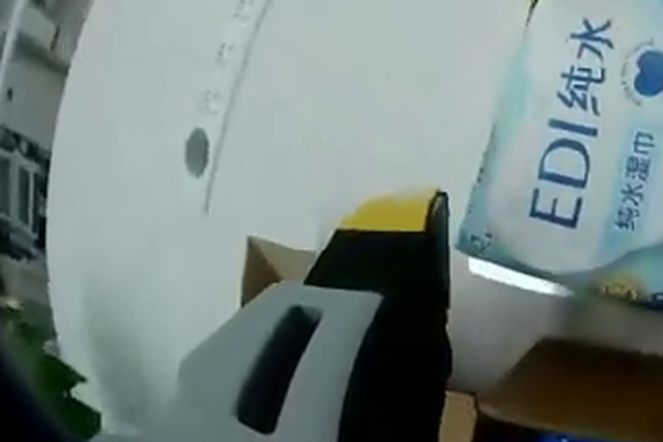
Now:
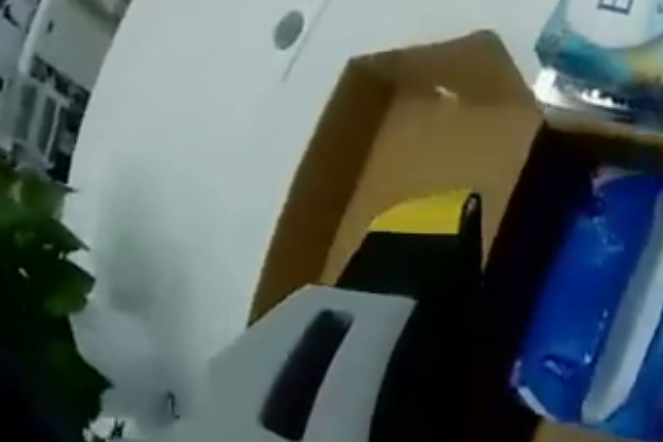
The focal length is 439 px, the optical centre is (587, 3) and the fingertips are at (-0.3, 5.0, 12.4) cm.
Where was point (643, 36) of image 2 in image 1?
[600, 259]
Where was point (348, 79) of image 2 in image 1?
[251, 261]
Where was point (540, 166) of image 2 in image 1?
[488, 441]
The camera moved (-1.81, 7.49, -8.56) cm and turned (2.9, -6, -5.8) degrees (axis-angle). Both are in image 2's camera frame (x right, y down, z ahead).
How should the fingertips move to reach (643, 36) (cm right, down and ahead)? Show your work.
Same point in image 1: (600, 259)
Lens distortion: too large to triangulate
Depth by eye ≈ 20.6 cm
Right of the camera = (x − centre x) × depth / focal length = (643 − 587) × 20.6 / 439 = 2.6 cm
Down from the camera = (y − centre y) × depth / focal length = (36 − 3) × 20.6 / 439 = 1.5 cm
From the fingertips = (right, down, depth) − fingertips = (2.6, 1.5, 20.6) − (-0.3, 5.0, 12.4) = (2.9, -3.5, 8.2) cm
Between the fingers? no
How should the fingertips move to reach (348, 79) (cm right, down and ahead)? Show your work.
Same point in image 1: (251, 261)
Lens distortion: too large to triangulate
Depth by eye ≈ 24.4 cm
Right of the camera ≈ -15.1 cm
Down from the camera ≈ 4.8 cm
From the fingertips = (right, down, depth) − fingertips = (-15.1, 4.8, 24.4) − (-0.3, 5.0, 12.4) = (-14.8, -0.2, 12.0) cm
Between the fingers? no
